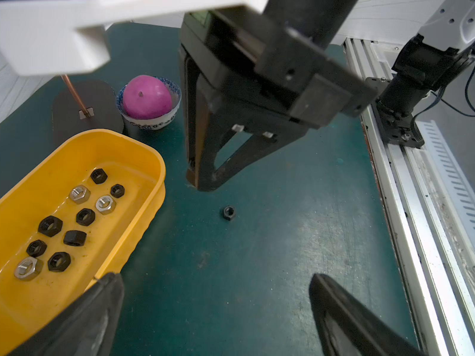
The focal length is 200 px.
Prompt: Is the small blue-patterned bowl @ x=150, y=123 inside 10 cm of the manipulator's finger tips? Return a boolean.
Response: False

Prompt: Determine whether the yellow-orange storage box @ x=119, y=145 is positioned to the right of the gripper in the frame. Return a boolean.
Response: False

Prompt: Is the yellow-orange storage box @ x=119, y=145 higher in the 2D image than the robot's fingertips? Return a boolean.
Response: True

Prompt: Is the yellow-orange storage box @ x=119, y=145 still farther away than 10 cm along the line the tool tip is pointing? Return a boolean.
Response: True

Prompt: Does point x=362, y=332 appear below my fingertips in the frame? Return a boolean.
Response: True

